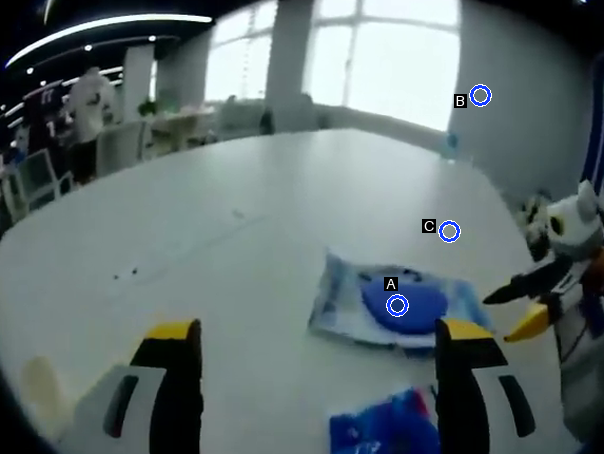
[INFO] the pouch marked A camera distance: 21.7cm
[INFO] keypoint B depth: 124.3cm
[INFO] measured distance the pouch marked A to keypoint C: 27.9cm
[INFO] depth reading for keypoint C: 39.3cm
